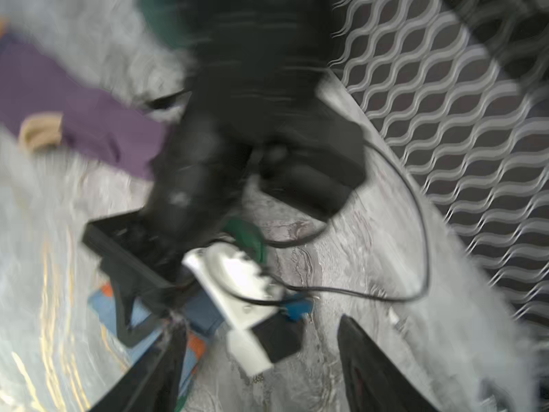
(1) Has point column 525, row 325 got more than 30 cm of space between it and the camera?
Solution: yep
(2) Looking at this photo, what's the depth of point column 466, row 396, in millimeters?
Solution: 372 mm
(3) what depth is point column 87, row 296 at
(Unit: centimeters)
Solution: 19.6 cm
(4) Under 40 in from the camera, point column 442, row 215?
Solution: yep
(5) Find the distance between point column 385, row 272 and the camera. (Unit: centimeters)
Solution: 39.3 cm
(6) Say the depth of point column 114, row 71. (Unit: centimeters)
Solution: 28.8 cm
